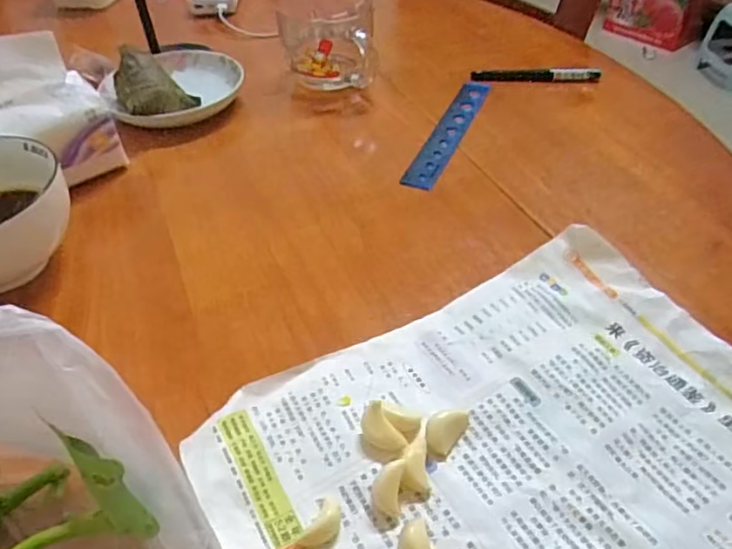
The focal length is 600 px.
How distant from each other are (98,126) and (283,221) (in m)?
0.198

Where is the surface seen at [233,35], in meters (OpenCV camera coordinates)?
(-0.186, -0.338, 0.854)

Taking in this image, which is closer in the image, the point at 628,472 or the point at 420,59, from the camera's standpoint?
the point at 628,472

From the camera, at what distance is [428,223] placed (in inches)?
20.44

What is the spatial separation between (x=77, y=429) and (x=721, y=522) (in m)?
0.329

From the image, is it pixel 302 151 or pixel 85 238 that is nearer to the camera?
pixel 85 238

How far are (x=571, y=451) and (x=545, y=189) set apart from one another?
0.880ft

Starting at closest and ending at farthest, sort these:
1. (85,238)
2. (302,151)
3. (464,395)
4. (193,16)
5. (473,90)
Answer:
(464,395) < (85,238) < (302,151) < (473,90) < (193,16)

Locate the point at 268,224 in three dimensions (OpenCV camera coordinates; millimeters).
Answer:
(-84, -43, 523)

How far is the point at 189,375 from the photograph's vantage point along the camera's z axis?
0.406 metres

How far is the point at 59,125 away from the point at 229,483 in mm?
378

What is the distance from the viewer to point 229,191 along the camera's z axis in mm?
563

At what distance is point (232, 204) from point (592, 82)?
430mm

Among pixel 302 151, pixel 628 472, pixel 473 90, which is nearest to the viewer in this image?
pixel 628 472

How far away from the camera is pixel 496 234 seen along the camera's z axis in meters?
0.503

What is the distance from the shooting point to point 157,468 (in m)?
0.290

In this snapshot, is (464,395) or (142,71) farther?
(142,71)

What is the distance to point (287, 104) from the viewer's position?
0.702m

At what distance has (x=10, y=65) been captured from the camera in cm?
53.0

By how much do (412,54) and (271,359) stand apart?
478mm

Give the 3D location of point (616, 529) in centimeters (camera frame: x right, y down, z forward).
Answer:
(13.0, 13.2, 31.4)

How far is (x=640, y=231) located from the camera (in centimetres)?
49.5

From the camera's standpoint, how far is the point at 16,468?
0.349m
